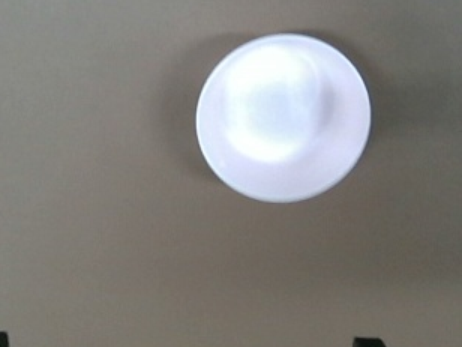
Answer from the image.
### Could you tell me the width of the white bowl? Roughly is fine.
Approximately 12 centimeters.

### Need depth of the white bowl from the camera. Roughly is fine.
Approximately 43 centimeters.

